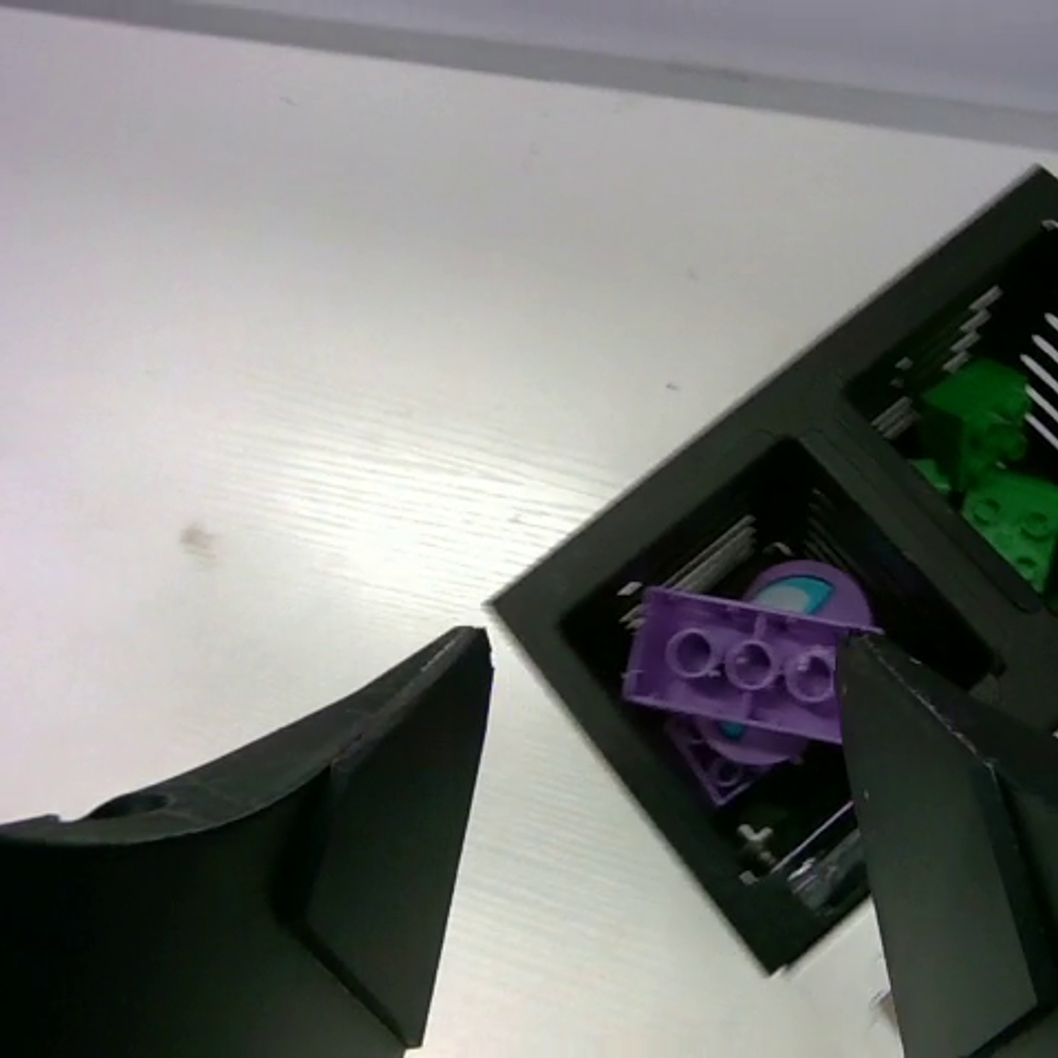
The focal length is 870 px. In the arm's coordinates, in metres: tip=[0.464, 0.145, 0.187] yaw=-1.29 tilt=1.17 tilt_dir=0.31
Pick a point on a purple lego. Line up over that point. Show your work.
Purple lego: at (741, 666)
Going straight down, the gripper lands at: (692, 702)
Offset right in the picture ≈ 0.013 m
Offset up in the picture ≈ 0.010 m
Picture right, in the arm's axes = (cos(yaw), sin(yaw)) = (cos(-1.29), sin(-1.29)) = (0.277, -0.961)
Picture up, in the arm's axes = (-sin(yaw), cos(yaw)) = (0.961, 0.277)
Move = offset right * picture right + offset up * picture up = 0.013 * (0.277, -0.961) + 0.010 * (0.961, 0.277) = (0.013, -0.010) m
Goal = tip + move = (0.464, 0.145) + (0.013, -0.010) = (0.477, 0.135) m
Length of the move = sqrt(0.013^2 + (-0.010)^2) = 0.016 m
Lined up already (within 0.02 m)? 0.016 < 0.02, so yes
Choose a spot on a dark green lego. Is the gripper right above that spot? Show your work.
Dark green lego: at (977, 408)
Going straight down, the gripper lands at: (692, 702)
Offset right in the picture ≈ 0.091 m
Offset up in the picture ≈ 0.095 m
Picture right, in the arm's axes = (cos(yaw), sin(yaw)) = (cos(-1.29), sin(-1.29)) = (0.277, -0.961)
Picture up, in the arm's axes = (-sin(yaw), cos(yaw)) = (0.961, 0.277)
Move = offset right * picture right + offset up * picture up = 0.091 * (0.277, -0.961) + 0.095 * (0.961, 0.277) = (0.117, -0.061) m
Goal = tip + move = (0.464, 0.145) + (0.117, -0.061) = (0.581, 0.084) m
Length of the move = sqrt(0.117^2 + (-0.061)^2) = 0.132 m
Lined up (within 0.02 m)? 0.132 >= 0.02, so no
